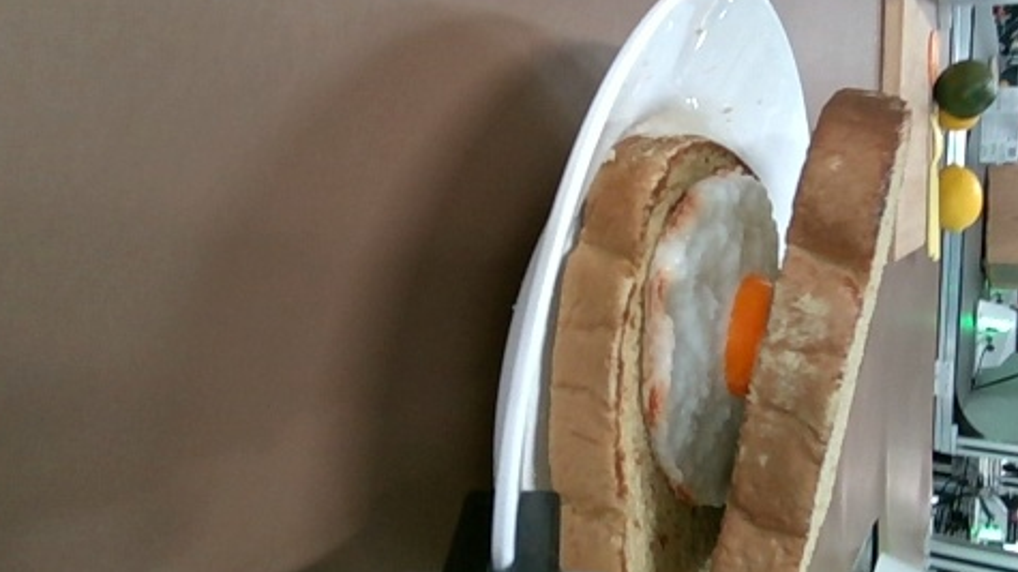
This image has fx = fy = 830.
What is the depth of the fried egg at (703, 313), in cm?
21.6
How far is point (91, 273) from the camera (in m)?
0.11
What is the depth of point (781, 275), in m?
0.18
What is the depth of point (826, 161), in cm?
17.9
